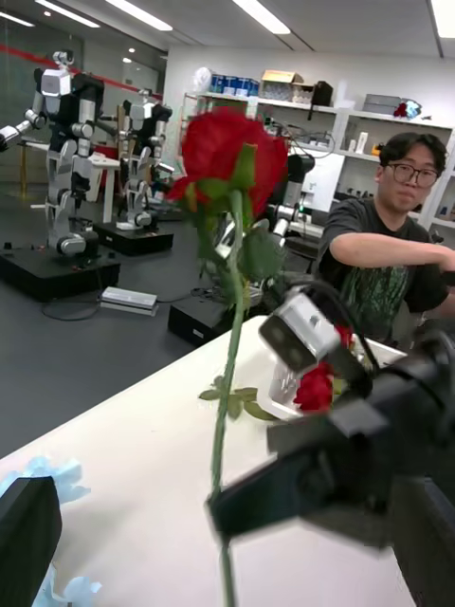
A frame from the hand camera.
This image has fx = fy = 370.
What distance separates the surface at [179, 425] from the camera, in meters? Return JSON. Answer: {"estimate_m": 0.621}
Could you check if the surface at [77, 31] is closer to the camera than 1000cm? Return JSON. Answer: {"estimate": true}
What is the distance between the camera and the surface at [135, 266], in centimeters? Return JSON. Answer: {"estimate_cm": 347.4}
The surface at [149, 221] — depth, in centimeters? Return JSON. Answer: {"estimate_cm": 414.6}
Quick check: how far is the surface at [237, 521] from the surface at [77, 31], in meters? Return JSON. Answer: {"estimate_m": 6.817}
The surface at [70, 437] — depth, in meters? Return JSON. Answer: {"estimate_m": 0.552}
